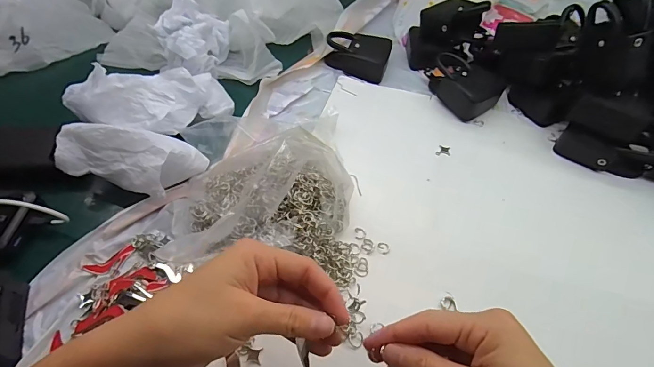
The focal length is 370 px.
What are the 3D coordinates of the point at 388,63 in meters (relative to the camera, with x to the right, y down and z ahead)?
(0.099, -0.196, 0.595)

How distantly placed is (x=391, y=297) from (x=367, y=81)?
336mm

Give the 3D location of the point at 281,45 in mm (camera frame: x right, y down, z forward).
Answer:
(-74, -224, 593)

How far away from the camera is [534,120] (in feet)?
1.657

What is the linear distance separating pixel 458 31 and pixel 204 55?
0.365m

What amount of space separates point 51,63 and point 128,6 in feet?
0.528

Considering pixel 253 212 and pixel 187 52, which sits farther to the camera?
pixel 187 52

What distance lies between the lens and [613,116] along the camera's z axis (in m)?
0.426

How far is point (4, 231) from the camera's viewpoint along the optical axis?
349 millimetres

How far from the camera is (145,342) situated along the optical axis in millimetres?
190

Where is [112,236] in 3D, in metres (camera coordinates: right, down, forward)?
(-0.217, 0.054, 0.369)

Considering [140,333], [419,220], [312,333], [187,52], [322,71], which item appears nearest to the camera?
[140,333]

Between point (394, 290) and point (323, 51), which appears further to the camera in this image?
point (323, 51)

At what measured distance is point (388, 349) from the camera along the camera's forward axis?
228 millimetres

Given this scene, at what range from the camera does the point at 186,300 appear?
20.2 cm

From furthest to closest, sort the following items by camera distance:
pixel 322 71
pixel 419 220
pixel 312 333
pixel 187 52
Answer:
1. pixel 322 71
2. pixel 187 52
3. pixel 419 220
4. pixel 312 333

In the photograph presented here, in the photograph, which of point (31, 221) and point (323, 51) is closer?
point (31, 221)

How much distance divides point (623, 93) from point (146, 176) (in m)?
0.555

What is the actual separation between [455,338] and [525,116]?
406 mm

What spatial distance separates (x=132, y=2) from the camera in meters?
0.621

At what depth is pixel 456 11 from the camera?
53.6 centimetres

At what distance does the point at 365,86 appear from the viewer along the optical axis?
54.5cm

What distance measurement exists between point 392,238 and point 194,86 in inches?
11.76
